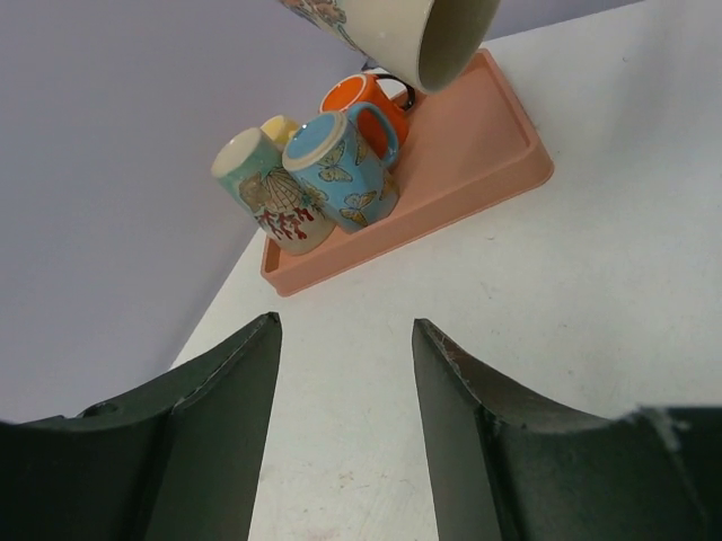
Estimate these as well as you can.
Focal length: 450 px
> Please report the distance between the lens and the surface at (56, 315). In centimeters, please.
Somewhere near 51.7 cm.
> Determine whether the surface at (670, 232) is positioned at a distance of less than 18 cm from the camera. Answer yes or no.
no
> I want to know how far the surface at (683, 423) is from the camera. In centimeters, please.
Looks like 3.2 cm.
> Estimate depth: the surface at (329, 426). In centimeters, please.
I'd say 41.0 cm.
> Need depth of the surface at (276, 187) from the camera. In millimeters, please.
The depth is 487 mm.
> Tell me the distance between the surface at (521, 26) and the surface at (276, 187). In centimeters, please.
Close to 43.3 cm.
